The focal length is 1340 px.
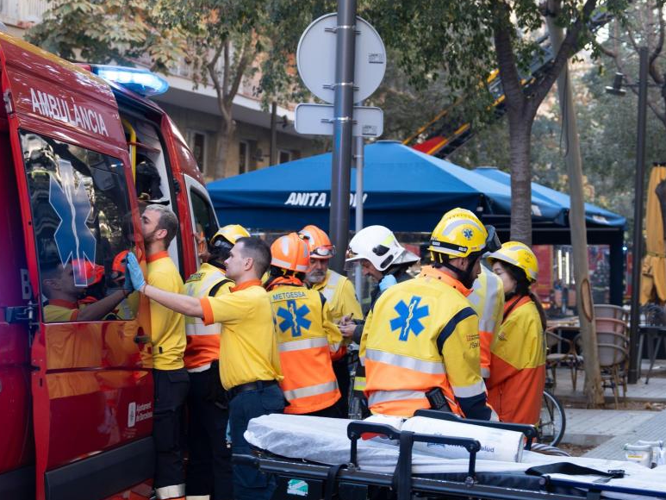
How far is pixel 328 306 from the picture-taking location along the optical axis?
8.16 metres

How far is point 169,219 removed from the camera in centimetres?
686

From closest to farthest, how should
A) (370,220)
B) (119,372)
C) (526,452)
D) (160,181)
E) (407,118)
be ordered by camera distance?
1. (526,452)
2. (119,372)
3. (160,181)
4. (370,220)
5. (407,118)

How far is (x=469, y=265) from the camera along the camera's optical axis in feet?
19.9

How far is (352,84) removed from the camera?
29.1 feet

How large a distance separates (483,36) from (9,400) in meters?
8.33

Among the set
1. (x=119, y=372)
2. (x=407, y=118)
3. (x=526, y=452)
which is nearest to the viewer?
(x=526, y=452)

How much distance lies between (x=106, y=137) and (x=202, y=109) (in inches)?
998

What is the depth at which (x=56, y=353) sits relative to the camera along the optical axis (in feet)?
18.0

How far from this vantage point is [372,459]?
15.8ft

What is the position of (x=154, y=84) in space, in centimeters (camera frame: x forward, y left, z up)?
(794, 105, 97)

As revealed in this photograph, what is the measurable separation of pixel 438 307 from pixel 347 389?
3.84 metres

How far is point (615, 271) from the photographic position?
739 inches

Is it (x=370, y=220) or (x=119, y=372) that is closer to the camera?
(x=119, y=372)

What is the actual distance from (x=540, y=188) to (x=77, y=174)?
38.6 feet

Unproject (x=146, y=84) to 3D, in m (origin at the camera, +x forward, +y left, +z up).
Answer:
(7.87, 1.09, 0.97)

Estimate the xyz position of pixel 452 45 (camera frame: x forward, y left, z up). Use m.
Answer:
(12.97, -1.16, 1.99)

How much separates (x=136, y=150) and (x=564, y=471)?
4.25 meters

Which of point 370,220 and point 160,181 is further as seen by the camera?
point 370,220

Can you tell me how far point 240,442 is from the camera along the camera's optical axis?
6.83 meters

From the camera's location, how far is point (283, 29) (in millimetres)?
13198

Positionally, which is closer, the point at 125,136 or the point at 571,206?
the point at 125,136

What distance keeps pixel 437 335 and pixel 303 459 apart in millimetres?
1121
